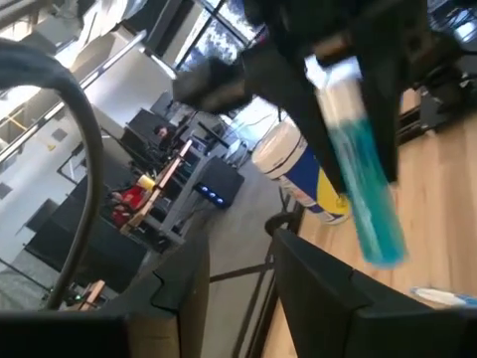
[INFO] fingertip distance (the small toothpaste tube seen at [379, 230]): 3 inches.
